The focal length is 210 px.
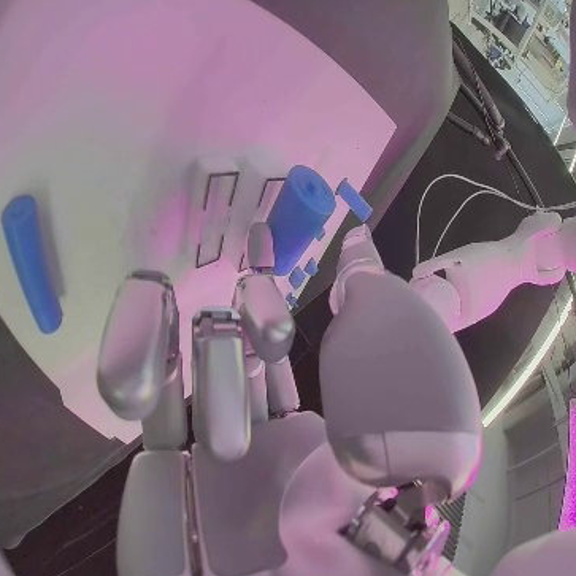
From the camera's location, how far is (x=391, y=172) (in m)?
0.377

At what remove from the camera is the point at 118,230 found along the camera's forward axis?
0.084 metres

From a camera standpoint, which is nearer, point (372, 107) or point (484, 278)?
point (372, 107)

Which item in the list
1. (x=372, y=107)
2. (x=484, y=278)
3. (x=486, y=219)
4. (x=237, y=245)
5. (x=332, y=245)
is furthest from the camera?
(x=486, y=219)

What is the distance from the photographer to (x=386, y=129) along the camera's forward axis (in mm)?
228

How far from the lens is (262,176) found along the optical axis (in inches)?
4.64

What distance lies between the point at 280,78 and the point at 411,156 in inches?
18.84

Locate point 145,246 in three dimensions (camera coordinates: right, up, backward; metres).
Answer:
(-0.079, 0.018, -0.103)

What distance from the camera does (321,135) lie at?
5.98 inches

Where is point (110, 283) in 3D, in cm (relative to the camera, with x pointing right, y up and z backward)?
(-9.8, 0.2, -9.5)

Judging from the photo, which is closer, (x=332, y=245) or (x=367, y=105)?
(x=367, y=105)

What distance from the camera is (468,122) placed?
0.428 meters

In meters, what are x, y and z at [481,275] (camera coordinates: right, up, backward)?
(0.305, 0.017, -0.252)

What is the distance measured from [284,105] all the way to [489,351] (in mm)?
1110

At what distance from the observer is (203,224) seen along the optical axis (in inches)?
4.47

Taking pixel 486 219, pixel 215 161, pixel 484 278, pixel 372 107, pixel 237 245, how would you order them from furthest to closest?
pixel 486 219 → pixel 484 278 → pixel 372 107 → pixel 237 245 → pixel 215 161

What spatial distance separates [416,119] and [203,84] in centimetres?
37.6

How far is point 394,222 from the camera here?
662 millimetres

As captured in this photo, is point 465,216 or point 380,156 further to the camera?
point 465,216

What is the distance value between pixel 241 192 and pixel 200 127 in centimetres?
3.9

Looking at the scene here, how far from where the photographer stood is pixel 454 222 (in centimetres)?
54.2

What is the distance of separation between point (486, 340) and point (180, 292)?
1.102 m

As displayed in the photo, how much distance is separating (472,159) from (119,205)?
2.617 feet
